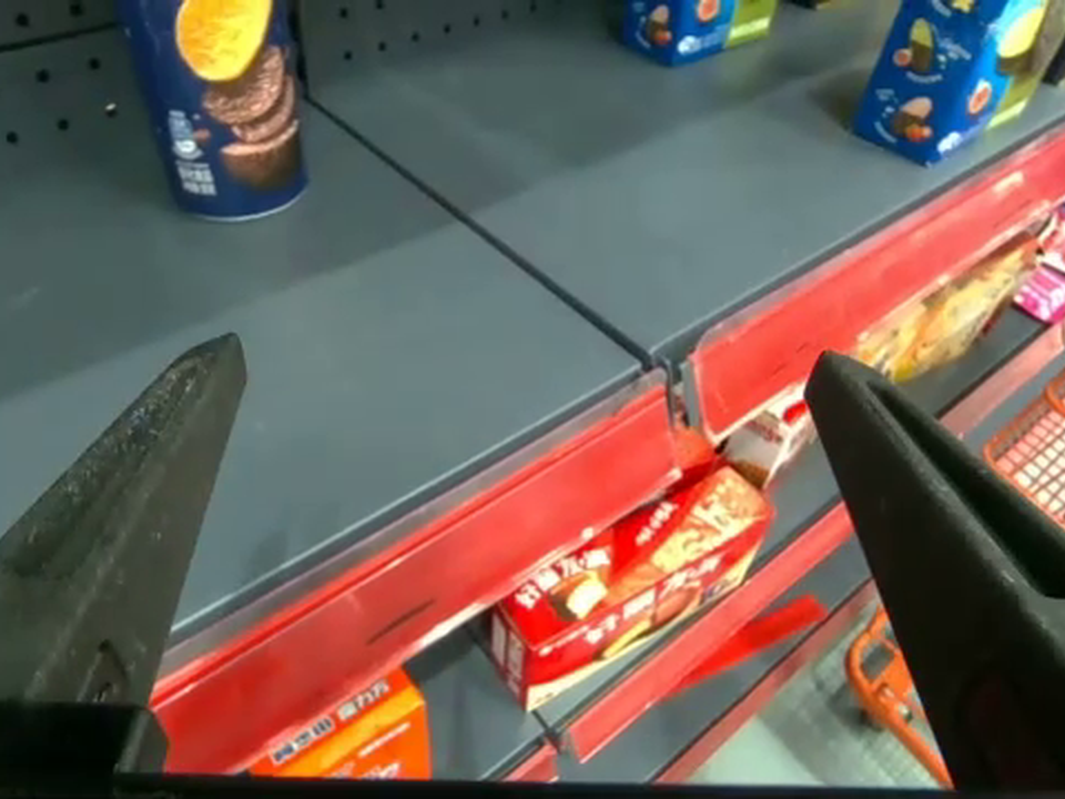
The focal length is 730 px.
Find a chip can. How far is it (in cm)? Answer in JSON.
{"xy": [222, 100], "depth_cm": 27.9}
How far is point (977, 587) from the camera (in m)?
0.08
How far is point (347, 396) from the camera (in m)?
0.25
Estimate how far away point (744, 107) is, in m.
0.39
